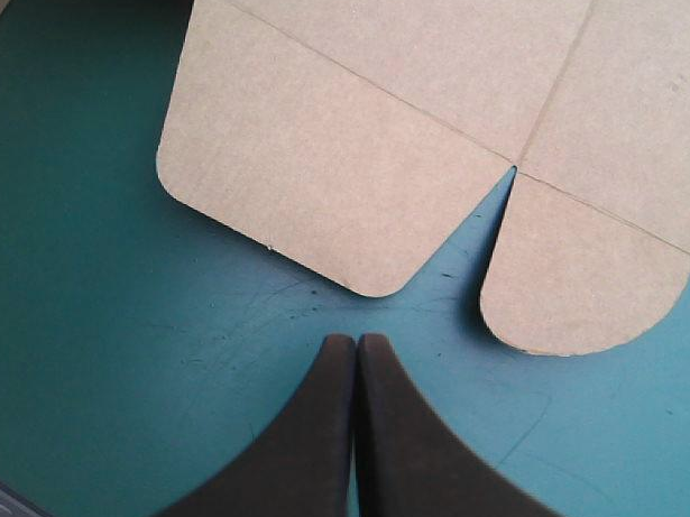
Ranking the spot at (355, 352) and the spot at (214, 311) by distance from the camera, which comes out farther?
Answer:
spot at (214, 311)
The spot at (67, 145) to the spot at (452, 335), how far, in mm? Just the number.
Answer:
212
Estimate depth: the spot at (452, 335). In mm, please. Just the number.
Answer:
270
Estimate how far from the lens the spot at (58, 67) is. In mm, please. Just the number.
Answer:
281
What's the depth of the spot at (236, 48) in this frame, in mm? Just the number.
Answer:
260
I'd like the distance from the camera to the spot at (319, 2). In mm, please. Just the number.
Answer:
267
